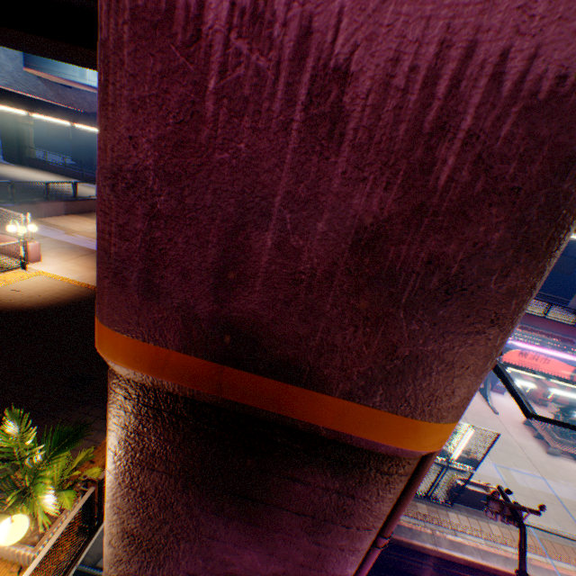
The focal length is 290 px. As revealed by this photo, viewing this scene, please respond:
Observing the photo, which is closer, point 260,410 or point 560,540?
point 260,410

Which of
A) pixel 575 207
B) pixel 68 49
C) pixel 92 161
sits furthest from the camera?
pixel 92 161

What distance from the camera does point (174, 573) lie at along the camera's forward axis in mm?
3504

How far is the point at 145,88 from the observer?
1.72 metres

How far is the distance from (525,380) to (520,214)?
30.4m

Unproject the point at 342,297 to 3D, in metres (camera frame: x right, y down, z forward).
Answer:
(0.38, 0.07, 2.00)

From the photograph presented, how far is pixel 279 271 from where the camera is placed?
6.55ft

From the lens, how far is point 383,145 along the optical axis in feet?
5.47

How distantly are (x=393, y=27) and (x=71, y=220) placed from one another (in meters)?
24.3

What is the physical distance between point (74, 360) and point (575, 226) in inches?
424

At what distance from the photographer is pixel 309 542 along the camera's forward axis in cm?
301

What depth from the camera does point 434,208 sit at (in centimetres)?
175

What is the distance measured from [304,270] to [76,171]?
42.6 meters

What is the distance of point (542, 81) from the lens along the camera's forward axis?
4.87 feet

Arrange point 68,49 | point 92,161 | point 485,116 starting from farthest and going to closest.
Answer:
point 92,161, point 68,49, point 485,116

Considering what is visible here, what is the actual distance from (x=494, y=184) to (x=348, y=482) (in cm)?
267

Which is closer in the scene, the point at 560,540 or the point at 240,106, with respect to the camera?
the point at 240,106

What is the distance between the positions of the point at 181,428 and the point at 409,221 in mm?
2613

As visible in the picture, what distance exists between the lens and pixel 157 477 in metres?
2.95

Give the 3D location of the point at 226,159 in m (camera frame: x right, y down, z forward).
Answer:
(-0.38, -0.80, 1.79)

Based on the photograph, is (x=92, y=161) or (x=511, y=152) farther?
(x=92, y=161)

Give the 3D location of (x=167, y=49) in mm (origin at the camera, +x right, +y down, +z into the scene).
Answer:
(-682, -1357, 1636)

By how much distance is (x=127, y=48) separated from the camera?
1.68 meters
